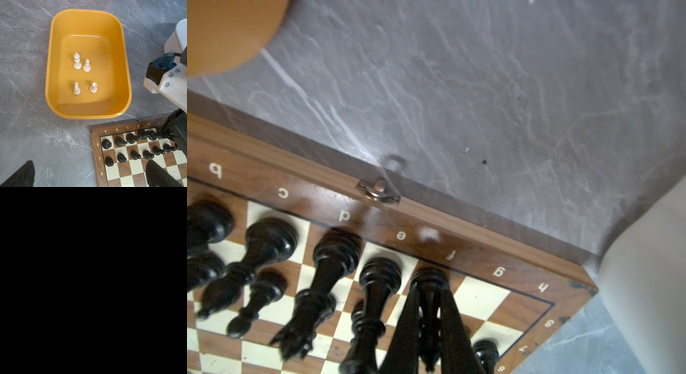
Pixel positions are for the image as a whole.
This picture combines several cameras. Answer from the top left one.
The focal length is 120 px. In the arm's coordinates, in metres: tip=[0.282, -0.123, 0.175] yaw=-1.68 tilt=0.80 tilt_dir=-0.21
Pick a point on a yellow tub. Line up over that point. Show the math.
Yellow tub: pixel (53, 53)
Spot straight below the gripper: (81, 153)
Offset right in the picture ≈ -0.067 m
Offset up in the picture ≈ 0.191 m
Picture right, in the arm's axes = (cos(yaw), sin(yaw)) = (cos(-1.68), sin(-1.68)) = (-0.109, -0.994)
Picture up, in the arm's axes = (-sin(yaw), cos(yaw)) = (0.994, -0.109)
Move = offset right · picture right + offset up · picture up = -0.067 · (-0.109, -0.994) + 0.191 · (0.994, -0.109) = (0.197, 0.046) m
New position = tip + move = (0.282, -0.123) + (0.197, 0.046) = (0.479, -0.077) m
Length of the move = √(0.197² + 0.046²) = 0.202 m
Already lined up (within 0.02 m)? 0.202 ≥ 0.02, so no
